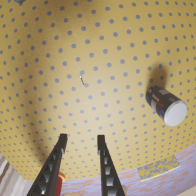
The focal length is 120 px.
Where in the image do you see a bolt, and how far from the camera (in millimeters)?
(81,80), 320 millimeters

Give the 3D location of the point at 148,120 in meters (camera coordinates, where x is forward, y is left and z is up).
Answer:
(0.383, -0.168, -0.076)

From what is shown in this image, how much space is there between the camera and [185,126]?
0.407m

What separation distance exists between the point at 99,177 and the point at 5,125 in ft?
6.092

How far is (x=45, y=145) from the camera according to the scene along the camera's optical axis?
16.00 inches

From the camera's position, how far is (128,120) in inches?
14.87

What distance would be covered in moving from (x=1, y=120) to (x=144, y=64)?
1.695 feet

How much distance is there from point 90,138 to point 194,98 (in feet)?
1.324

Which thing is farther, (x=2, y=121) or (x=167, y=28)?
(x=2, y=121)

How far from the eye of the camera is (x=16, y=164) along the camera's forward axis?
0.461 metres

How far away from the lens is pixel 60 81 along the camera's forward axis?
1.056 ft

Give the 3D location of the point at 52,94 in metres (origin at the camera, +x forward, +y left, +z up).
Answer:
(0.334, 0.129, 0.011)

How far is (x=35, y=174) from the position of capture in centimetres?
48.7

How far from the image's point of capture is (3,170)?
0.410m

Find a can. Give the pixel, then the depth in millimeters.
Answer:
(166,105), 240 millimeters

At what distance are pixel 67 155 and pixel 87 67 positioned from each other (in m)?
0.333

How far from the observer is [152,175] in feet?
3.915
